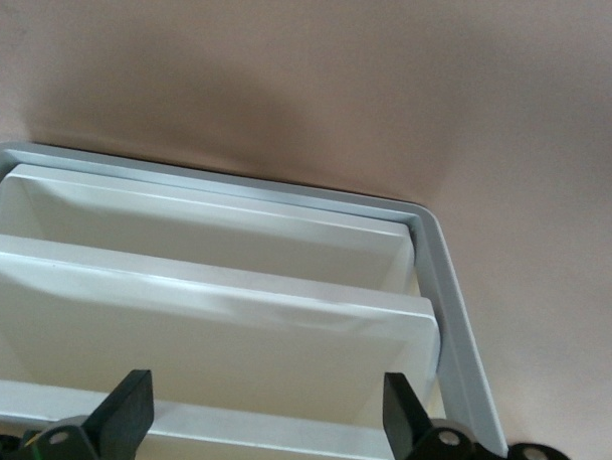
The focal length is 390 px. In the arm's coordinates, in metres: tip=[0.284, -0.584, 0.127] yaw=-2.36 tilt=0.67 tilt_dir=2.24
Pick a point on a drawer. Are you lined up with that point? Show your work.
Drawer: pixel (205, 332)
Where the gripper would land, going straight down: (279, 316)
Gap right in the image: about -0.040 m
Gap up in the image: about -0.016 m
Image right, in the arm's axes = (cos(yaw), sin(yaw)) = (cos(-2.36), sin(-2.36)) = (-0.710, -0.704)
Image up, in the arm's axes = (-sin(yaw), cos(yaw)) = (0.704, -0.710)
Move = gap right * image right + gap up * image up = -0.040 * (-0.710, -0.704) + (-0.016) * (0.704, -0.710) = (0.017, 0.040) m
New position = tip + move = (0.284, -0.584) + (0.017, 0.040) = (0.301, -0.544) m
Distance to move = sqrt(0.017^2 + 0.040^2) = 0.043 m
Lined up (within 0.02 m)? 0.043 >= 0.02, so no
